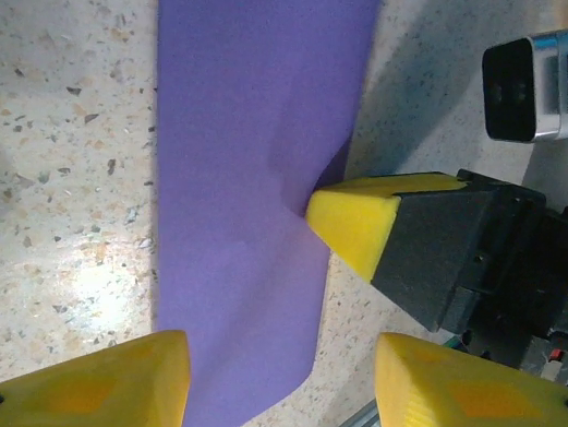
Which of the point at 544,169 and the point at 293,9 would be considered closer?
the point at 293,9

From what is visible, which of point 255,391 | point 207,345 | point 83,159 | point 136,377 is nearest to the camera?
point 136,377

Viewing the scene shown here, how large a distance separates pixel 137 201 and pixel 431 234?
4.06 inches

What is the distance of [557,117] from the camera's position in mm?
161

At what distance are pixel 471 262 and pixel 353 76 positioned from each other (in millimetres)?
87

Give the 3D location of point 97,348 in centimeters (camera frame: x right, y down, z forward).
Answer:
(-5.7, 4.1, 13.0)

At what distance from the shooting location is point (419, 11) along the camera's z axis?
7.67 inches

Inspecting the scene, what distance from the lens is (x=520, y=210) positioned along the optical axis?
0.160 m

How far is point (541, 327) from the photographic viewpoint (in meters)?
0.145

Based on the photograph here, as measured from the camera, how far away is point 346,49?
0.166 meters

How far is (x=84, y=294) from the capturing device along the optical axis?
12.0cm

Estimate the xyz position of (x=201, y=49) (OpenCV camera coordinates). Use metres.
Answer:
(-0.024, -0.047, 0.120)

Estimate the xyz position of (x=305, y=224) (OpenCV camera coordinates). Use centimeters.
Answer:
(0.9, 0.5, 18.7)

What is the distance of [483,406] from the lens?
0.073 meters

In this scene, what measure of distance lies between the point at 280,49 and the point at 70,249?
0.091m

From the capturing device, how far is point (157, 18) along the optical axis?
10.7 centimetres

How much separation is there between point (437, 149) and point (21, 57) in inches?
9.02

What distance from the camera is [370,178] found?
0.652ft

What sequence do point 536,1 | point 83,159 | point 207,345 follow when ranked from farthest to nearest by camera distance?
point 536,1 → point 207,345 → point 83,159

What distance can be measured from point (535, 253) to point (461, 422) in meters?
0.129

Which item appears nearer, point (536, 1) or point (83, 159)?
point (83, 159)

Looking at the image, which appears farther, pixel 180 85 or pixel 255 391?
pixel 255 391

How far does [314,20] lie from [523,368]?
0.140m
